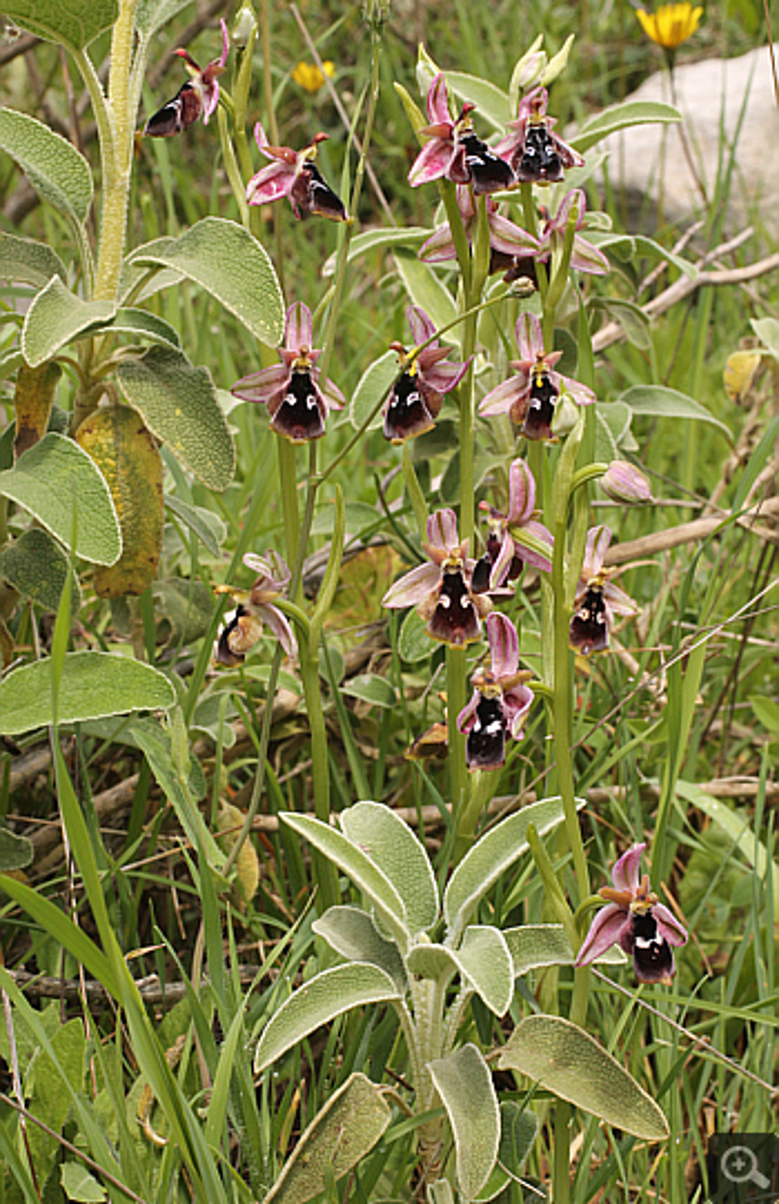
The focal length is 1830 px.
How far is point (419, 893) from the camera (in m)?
0.370
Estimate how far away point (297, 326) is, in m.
0.377
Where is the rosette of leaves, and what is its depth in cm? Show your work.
Pixel: (444, 987)
Endpoints: (346, 813), (528, 1147)
Size in the image = sqrt((528 - 346)**2 + (1147 - 813)**2) = 380 px
True size ~ 7.4 cm
Distance from the camera = focal length * true size / size in the image = 1830 * 7.4 / 380 = 35.6 cm
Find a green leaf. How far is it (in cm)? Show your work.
Pixel: (582, 1073)
Endpoints: (515, 1029), (666, 1131)
Size in the image = sqrt((666 - 515)**2 + (1131 - 1029)**2) = 182 px
True size ~ 3.4 cm
Distance from the camera = focal length * true size / size in the image = 1830 * 3.4 / 182 = 34.2 cm
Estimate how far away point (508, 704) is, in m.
0.342
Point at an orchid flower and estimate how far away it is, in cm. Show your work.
Pixel: (495, 699)
Endpoints: (484, 768), (508, 619)
Size in the image = sqrt((508 - 484)**2 + (768 - 619)**2) = 151 px
True size ~ 2.8 cm
Distance from the camera = focal length * true size / size in the image = 1830 * 2.8 / 151 = 33.9 cm
